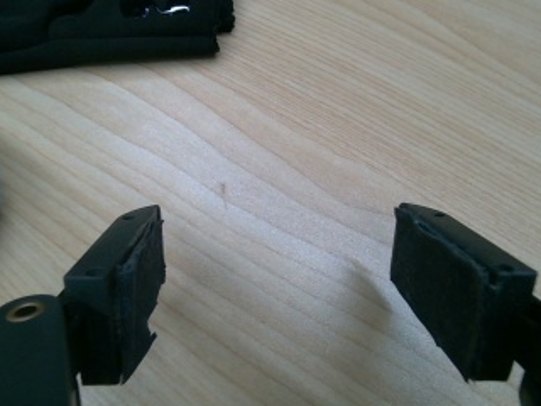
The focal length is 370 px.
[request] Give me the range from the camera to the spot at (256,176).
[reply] 5.1 inches
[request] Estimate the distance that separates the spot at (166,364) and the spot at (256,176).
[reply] 2.6 inches
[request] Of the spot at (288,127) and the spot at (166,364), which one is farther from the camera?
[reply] the spot at (288,127)
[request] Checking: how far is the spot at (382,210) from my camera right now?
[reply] 5.0 inches
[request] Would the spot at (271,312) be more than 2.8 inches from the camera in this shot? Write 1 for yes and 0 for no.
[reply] 1
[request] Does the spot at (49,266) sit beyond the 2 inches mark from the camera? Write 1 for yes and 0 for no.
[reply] 1
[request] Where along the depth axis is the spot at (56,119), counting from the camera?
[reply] 5.3 inches
